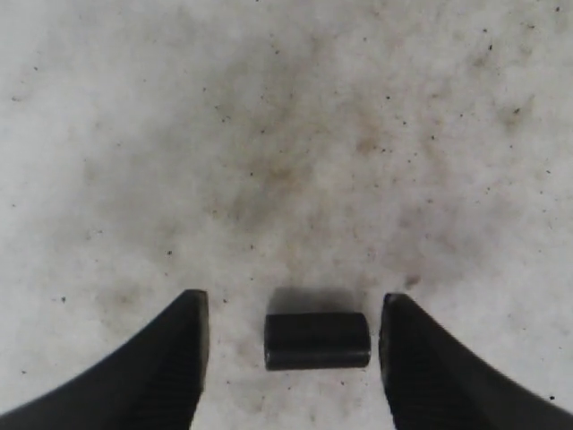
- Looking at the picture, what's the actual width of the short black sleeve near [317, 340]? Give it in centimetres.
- It measures about 1.8 centimetres.
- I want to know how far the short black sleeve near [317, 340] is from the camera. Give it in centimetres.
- Maybe 14.3 centimetres.
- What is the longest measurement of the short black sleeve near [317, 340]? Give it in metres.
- Roughly 0.034 metres.
